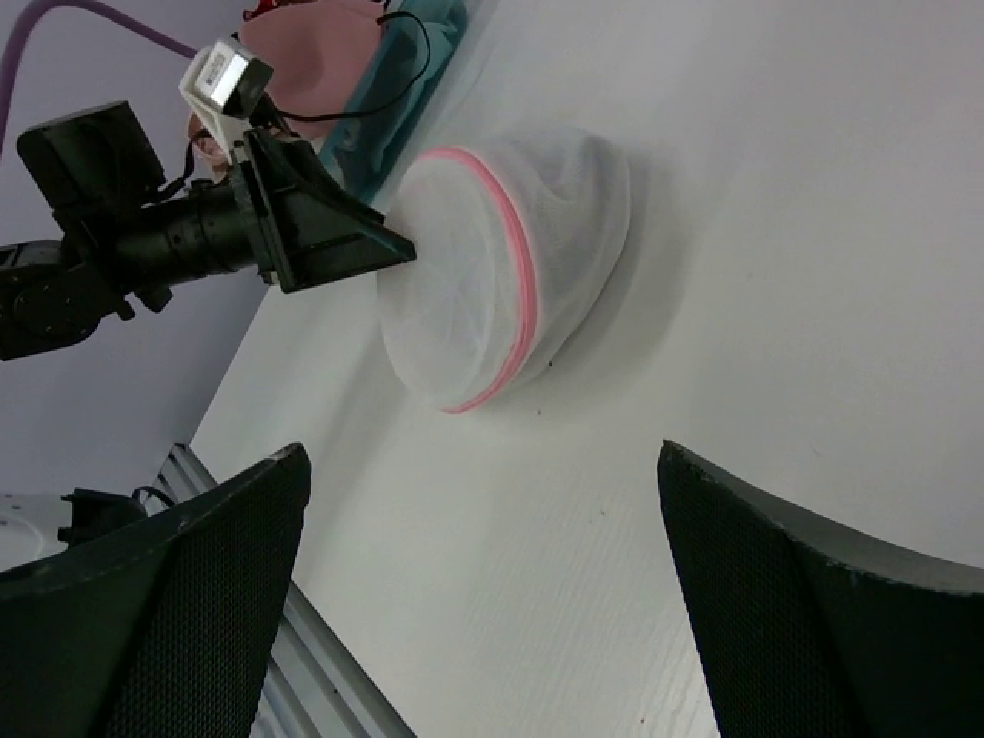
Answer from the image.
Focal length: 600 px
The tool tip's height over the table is 175 millimetres.
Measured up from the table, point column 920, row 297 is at 0 millimetres.
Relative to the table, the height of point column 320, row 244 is 134 millimetres.
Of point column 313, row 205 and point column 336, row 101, point column 336, row 101 is lower.
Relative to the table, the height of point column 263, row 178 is 179 millimetres.
